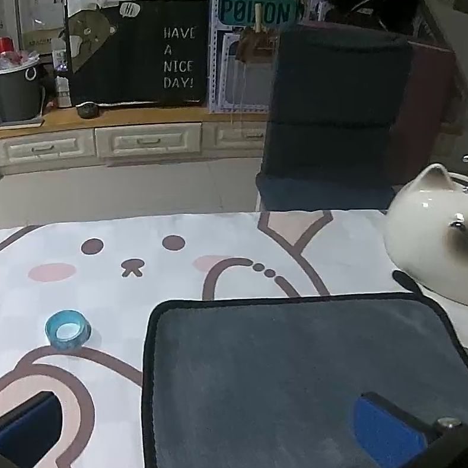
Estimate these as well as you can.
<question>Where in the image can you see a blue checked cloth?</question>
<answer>Not in the image</answer>
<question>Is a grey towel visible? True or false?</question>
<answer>True</answer>
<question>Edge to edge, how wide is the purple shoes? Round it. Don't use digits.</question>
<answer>Purple shoes not visible</answer>
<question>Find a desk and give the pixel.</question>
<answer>(x=150, y=270)</answer>
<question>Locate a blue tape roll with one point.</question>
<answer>(x=67, y=329)</answer>
